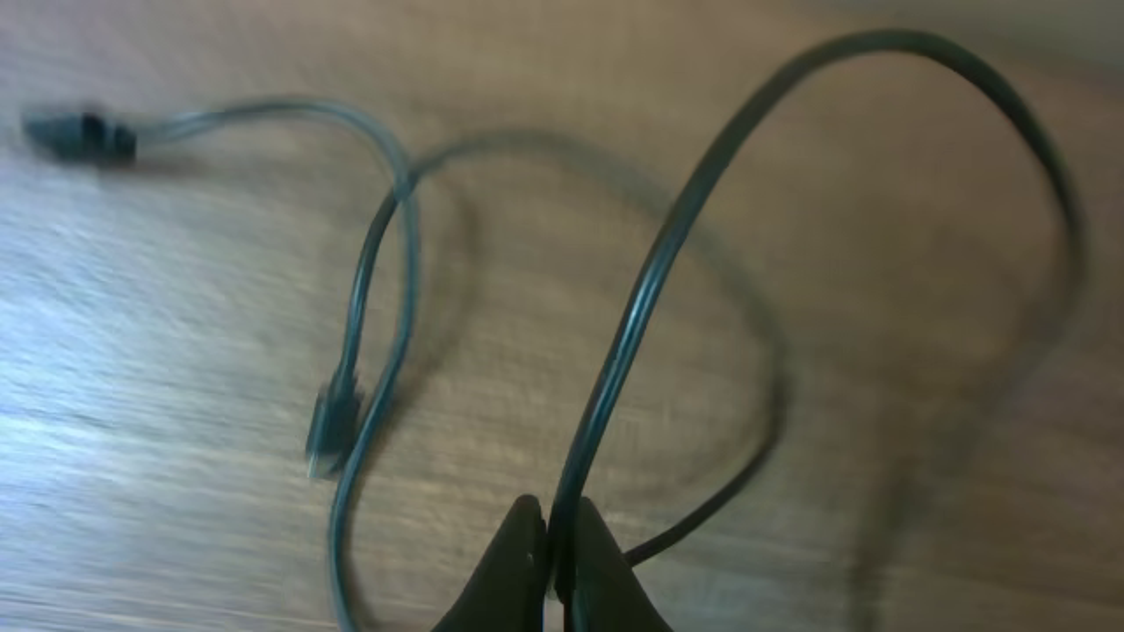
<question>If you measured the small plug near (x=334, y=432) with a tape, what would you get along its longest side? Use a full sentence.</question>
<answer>The estimated length of the small plug near (x=334, y=432) is 1.0 inches.</answer>
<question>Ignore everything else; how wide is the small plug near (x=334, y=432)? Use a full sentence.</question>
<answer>To grasp the small plug near (x=334, y=432), the gripper must open about 0.4 inches.</answer>
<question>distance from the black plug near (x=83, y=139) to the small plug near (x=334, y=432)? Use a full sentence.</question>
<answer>In the real scene, the black plug near (x=83, y=139) and the small plug near (x=334, y=432) are separated by 3.8 inches, point to point.</answer>
